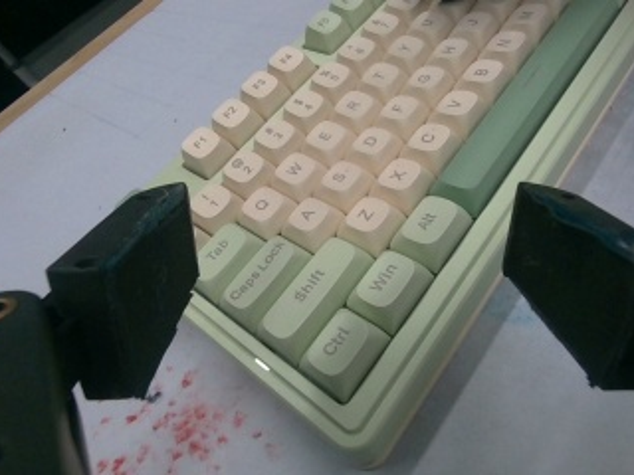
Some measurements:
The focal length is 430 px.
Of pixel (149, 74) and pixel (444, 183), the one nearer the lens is pixel (444, 183).
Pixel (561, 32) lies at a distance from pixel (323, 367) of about 15.4 cm.
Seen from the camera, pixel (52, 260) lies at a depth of 23.5 cm.
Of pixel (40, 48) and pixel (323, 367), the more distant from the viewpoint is pixel (40, 48).
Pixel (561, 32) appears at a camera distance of 16.3 cm.
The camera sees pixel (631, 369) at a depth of 7.3 cm.
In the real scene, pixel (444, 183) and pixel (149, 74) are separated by 27.1 cm, point to point.
